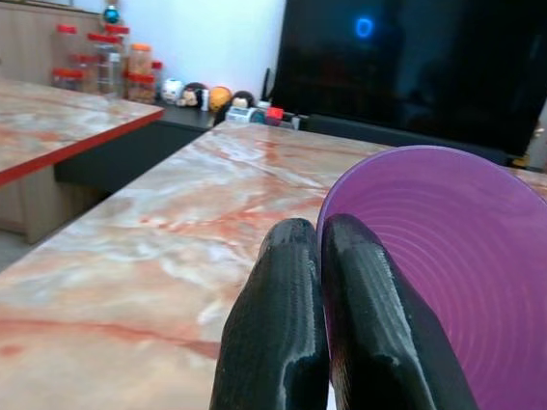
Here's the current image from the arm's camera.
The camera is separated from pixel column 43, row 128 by 699 mm.
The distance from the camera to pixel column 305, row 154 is 750 mm.
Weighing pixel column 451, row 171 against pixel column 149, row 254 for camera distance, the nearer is pixel column 451, row 171.
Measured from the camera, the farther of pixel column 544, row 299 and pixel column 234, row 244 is pixel column 234, row 244.
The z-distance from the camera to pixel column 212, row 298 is 321 mm.
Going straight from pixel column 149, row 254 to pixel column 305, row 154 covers 443 mm.
